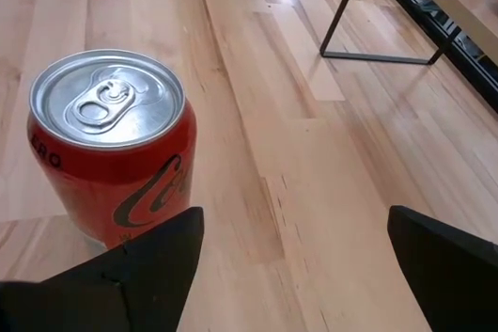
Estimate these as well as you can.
Does reaching the red can at pixel x=114, y=143 mean moving the hand left or right?
=> left
